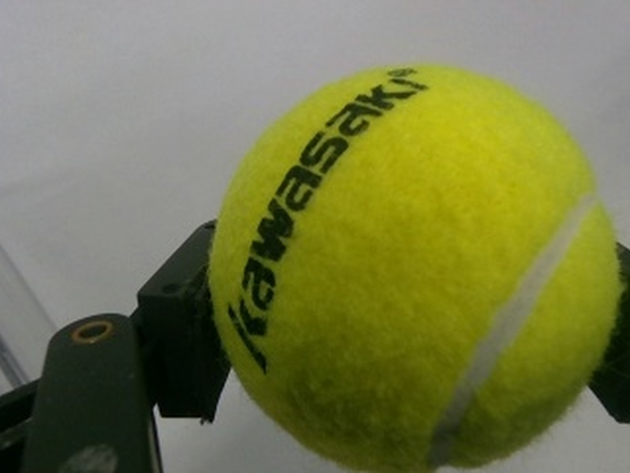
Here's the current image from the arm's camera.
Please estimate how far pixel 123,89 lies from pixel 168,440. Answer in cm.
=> Somewhere around 17.5 centimeters.
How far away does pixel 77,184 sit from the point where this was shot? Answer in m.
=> That's 0.213 meters.
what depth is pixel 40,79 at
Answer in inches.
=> The depth is 9.0 inches.
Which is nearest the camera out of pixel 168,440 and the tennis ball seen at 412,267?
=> the tennis ball seen at 412,267
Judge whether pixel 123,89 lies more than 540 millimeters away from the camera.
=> No.
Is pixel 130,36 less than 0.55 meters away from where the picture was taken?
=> Yes.
